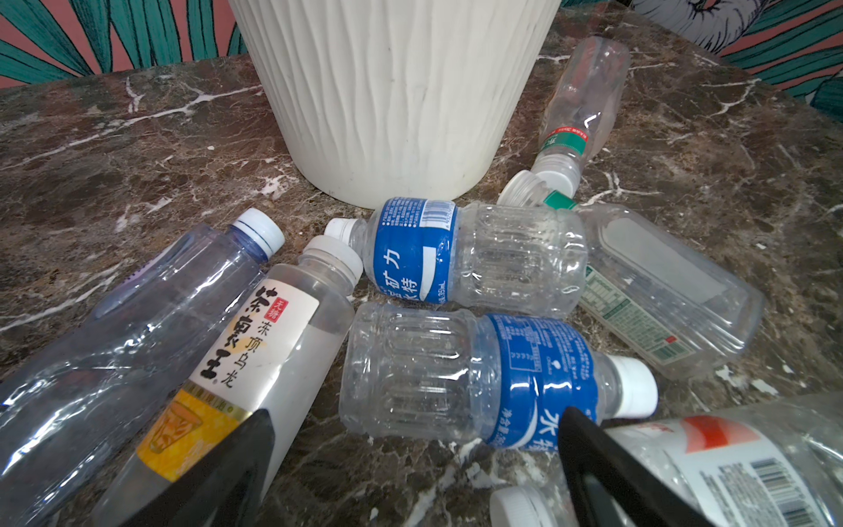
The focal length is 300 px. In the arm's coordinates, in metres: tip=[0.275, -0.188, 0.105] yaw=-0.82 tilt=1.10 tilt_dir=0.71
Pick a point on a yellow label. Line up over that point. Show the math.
Yellow label: pixel (236, 346)
Spot straight below the gripper: (398, 451)
Gap right in the picture ≈ -0.078 m
Gap up in the picture ≈ 0.036 m
Picture right, in the arm's axes = (cos(yaw), sin(yaw)) = (cos(-0.82), sin(-0.82)) = (0.682, -0.731)
Picture up, in the arm's axes = (-sin(yaw), cos(yaw)) = (0.731, 0.682)
Move = gap right × picture right + gap up × picture up = -0.078 × (0.682, -0.731) + 0.036 × (0.731, 0.682) = (-0.027, 0.082) m
Goal = tip + move = (0.275, -0.188) + (-0.027, 0.082) = (0.248, -0.106) m
Distance to move = √((-0.027)² + 0.082²) = 0.086 m
Lined up already (within 0.02 m)? 0.086 ≥ 0.02, so no
